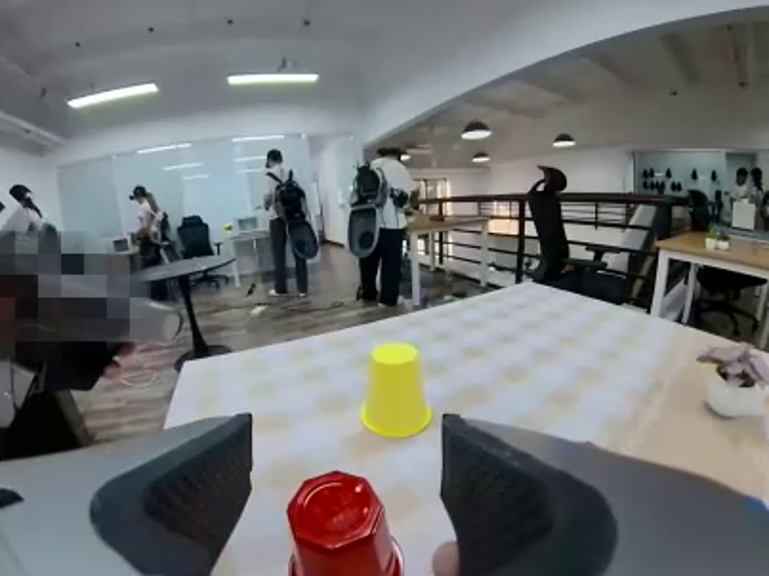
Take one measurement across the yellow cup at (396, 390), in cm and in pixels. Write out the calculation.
Physical size: about 5.1 cm
Endpoints: (369, 390), (422, 390)
Apparent size = 422 - 369 = 53 px
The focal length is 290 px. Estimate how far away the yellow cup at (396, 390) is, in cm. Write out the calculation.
Distance from the camera = focal length * physical size / apparent size = 290 * 5.1 / 53 = 27.9 cm
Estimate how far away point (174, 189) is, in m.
4.14
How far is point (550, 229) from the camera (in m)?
1.57
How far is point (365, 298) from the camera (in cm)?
293.4
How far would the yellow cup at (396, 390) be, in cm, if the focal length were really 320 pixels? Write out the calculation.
Distance from the camera = focal length * physical size / apparent size = 320 * 5.1 / 53 = 30.8 cm
